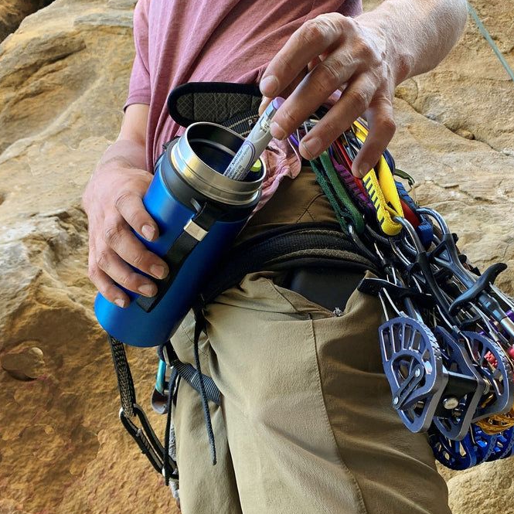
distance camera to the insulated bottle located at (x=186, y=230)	82 cm
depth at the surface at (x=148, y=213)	84 cm
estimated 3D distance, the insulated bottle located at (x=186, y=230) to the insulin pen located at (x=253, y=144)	11 cm
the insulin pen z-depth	78 cm
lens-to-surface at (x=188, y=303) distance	89 cm
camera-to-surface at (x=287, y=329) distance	81 cm
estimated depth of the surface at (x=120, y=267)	87 cm
